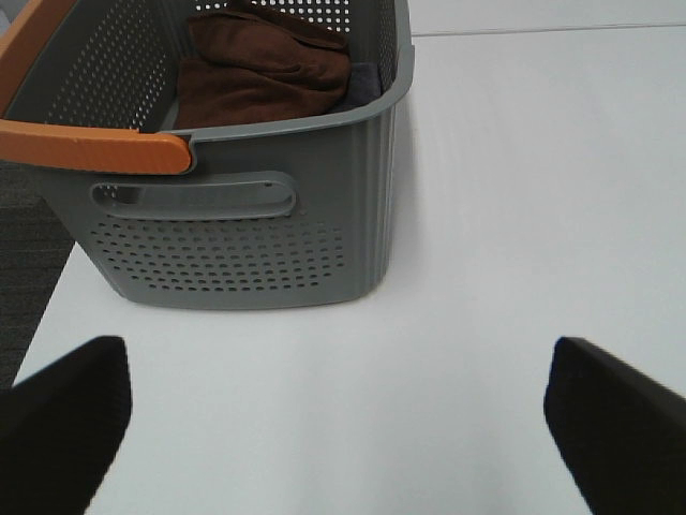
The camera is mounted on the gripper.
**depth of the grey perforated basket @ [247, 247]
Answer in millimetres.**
Approximately 328 millimetres.

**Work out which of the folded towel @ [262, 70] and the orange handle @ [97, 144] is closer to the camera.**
The orange handle is nearer the lens.

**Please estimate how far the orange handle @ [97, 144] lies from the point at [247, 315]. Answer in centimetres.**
Around 18.2 centimetres, point to point.

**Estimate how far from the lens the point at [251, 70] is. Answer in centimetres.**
Somewhere near 49.9 centimetres.

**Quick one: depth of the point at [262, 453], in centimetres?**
33.3 centimetres or so.

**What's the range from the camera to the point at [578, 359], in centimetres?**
Approximately 10.8 centimetres.

